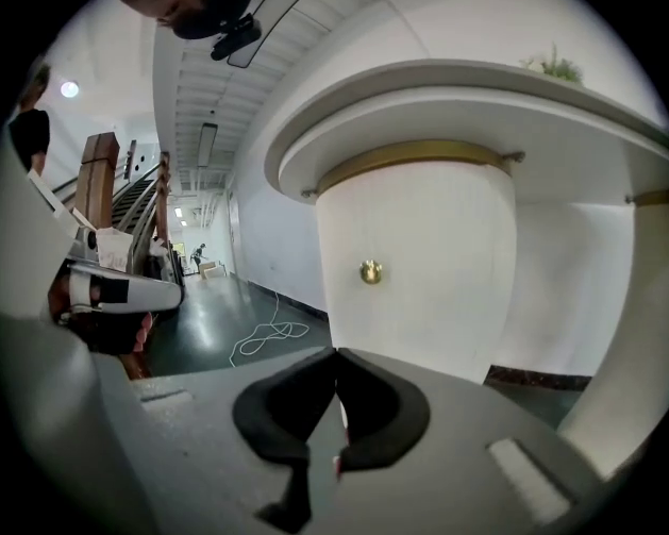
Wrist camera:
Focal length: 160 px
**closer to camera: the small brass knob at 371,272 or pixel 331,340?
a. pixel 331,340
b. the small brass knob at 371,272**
b

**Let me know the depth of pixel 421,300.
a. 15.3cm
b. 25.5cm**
a

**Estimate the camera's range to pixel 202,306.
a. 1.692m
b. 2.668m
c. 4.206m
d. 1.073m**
a

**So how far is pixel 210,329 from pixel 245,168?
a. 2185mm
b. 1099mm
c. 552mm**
a

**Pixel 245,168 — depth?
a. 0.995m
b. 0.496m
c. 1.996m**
c

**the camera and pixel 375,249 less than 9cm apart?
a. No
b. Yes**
a

